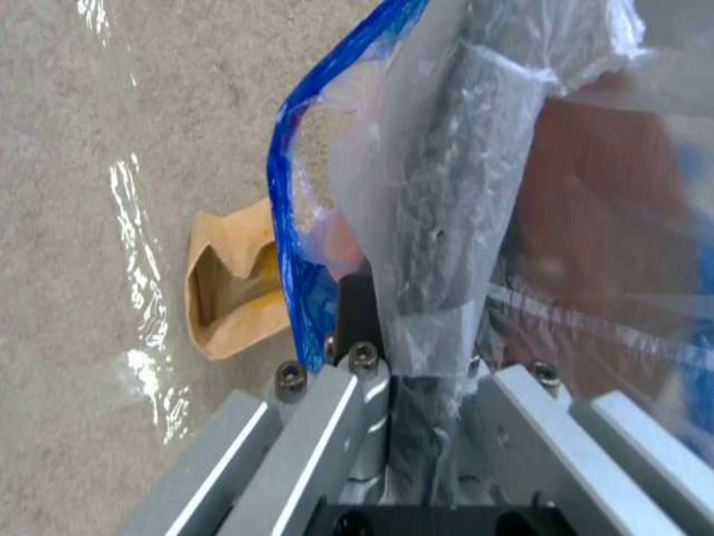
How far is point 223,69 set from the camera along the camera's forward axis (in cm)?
42.2

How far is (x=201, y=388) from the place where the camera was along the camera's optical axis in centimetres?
39.7

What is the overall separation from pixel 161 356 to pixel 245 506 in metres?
0.380

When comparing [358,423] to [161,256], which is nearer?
[358,423]

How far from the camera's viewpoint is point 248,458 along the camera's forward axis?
0.077 meters

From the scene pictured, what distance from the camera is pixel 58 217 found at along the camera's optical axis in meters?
0.365

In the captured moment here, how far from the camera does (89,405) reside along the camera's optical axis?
1.197 feet

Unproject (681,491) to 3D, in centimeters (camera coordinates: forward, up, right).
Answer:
(6.3, -3.0, 5.7)

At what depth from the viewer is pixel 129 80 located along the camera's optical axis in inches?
15.40

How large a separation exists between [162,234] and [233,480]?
0.375 meters

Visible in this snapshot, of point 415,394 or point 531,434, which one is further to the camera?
point 415,394

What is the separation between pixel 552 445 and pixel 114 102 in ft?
1.515

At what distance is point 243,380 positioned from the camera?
411 mm

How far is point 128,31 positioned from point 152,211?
0.150 meters

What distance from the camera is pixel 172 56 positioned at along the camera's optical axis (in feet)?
1.331

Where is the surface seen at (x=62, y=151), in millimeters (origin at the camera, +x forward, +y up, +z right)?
(369, 87, -302)

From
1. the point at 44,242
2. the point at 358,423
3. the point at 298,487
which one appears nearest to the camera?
the point at 298,487

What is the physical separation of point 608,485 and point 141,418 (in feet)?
1.398

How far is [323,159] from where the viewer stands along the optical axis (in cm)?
45.1

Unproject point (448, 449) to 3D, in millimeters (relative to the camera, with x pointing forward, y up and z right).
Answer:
(94, -36, 24)

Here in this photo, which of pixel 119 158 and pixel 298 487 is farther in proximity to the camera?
pixel 119 158

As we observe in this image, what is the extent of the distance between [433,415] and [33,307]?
42.8cm

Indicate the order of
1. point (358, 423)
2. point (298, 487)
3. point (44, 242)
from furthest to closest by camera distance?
point (44, 242) > point (358, 423) > point (298, 487)
